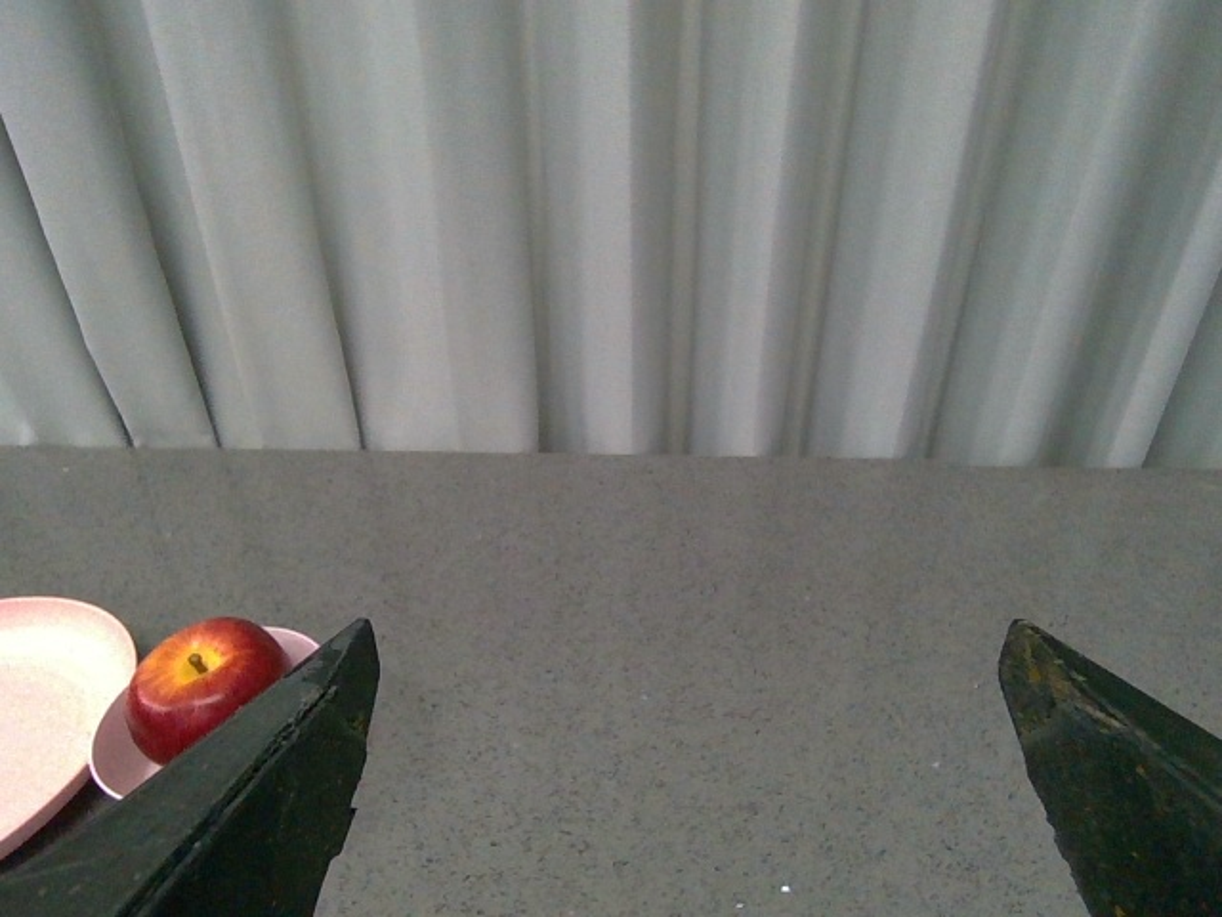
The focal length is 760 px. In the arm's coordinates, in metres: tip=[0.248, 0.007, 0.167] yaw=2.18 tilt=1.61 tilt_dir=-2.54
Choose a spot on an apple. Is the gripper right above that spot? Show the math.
Apple: pixel (218, 663)
Where the gripper would land: below the picture
Gap right in the picture ≈ -0.210 m
Gap up in the picture ≈ 0.211 m
Picture right, in the arm's axes = (cos(yaw), sin(yaw)) = (cos(2.18), sin(2.18)) = (-0.572, 0.820)
Picture up, in the arm's axes = (-sin(yaw), cos(yaw)) = (-0.820, -0.572)
Move = gap right · picture right + gap up · picture up = -0.210 · (-0.572, 0.820) + 0.211 · (-0.820, -0.572) = (-0.053, -0.293) m
New position = tip + move = (0.248, 0.007) + (-0.053, -0.293) = (0.195, -0.286) m
Distance to move = √((-0.053)² + (-0.293)²) = 0.298 m
Lined up (within 0.02 m)? 0.298 ≥ 0.02, so no
